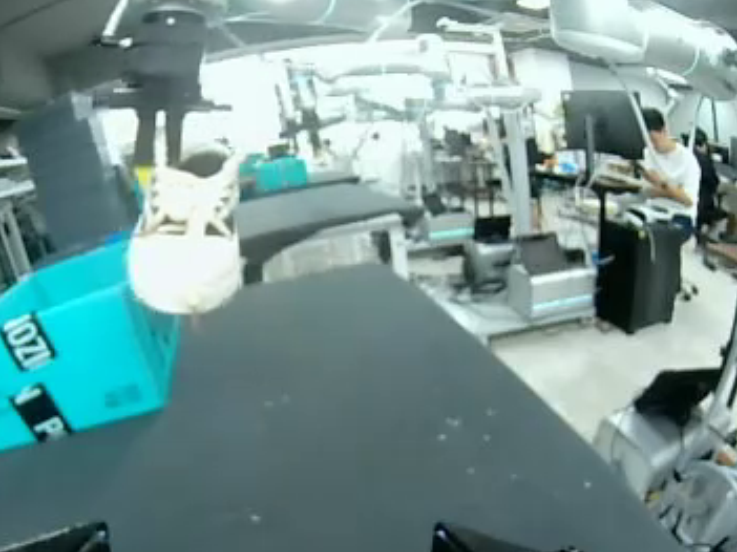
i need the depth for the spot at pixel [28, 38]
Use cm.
310.9 cm.
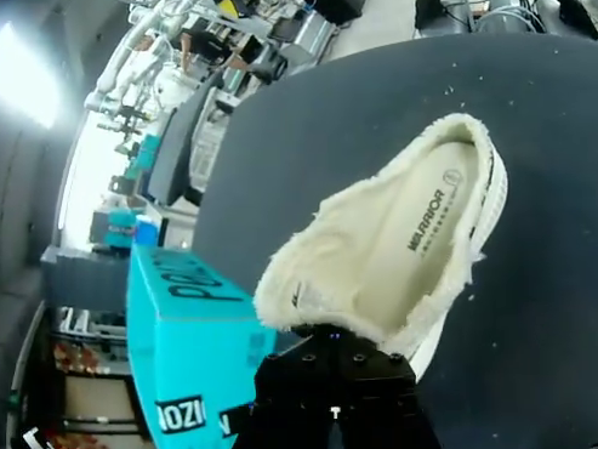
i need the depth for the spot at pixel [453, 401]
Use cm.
14.1 cm.
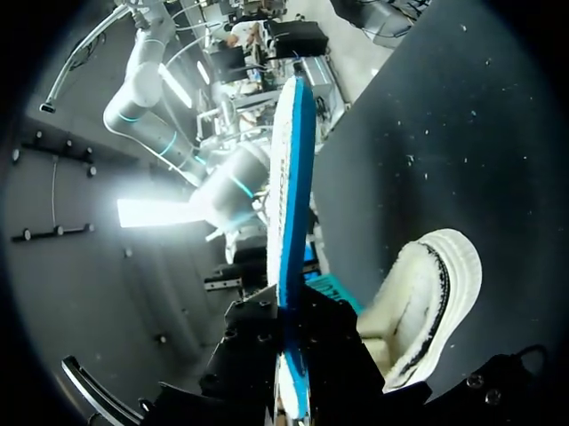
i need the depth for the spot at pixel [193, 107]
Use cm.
375.2 cm.
